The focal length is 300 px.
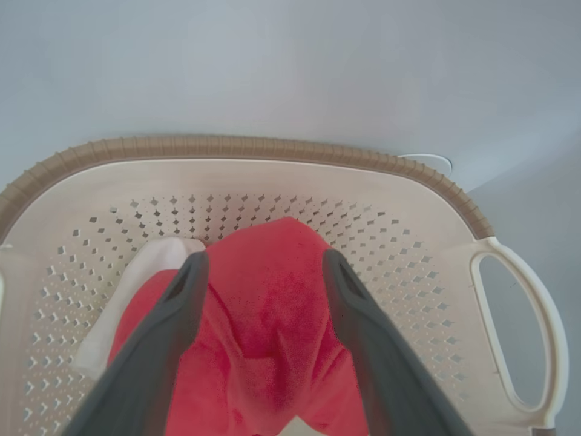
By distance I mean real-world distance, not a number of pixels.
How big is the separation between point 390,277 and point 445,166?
0.419 ft

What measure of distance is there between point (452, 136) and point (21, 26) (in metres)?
0.268

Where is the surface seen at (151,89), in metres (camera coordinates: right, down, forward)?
(-0.069, -0.064, 0.144)

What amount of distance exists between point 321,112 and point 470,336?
6.51 inches

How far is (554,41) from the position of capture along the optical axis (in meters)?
0.162

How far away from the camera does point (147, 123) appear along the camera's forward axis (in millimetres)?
164

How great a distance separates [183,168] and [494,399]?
23.2 cm

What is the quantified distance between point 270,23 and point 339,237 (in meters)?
0.181

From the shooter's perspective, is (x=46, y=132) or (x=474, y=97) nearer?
(x=46, y=132)

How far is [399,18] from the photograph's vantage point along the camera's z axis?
0.442 ft

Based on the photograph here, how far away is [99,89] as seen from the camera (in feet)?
0.448

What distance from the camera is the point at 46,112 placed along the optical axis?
142 mm

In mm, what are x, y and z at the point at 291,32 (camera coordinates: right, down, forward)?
(0, -81, 131)

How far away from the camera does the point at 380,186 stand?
21.8 centimetres

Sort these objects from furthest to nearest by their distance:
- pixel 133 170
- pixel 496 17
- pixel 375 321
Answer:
pixel 133 170 → pixel 496 17 → pixel 375 321

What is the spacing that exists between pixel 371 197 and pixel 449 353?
0.118 metres

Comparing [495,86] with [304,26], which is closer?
[304,26]

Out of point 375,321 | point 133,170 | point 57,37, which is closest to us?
point 375,321

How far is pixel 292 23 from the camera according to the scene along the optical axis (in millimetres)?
127

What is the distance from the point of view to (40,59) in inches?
4.56

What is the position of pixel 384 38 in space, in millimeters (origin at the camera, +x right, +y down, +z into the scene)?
(44, -84, 143)

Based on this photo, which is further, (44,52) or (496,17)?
(496,17)

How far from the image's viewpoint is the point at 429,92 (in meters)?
0.185
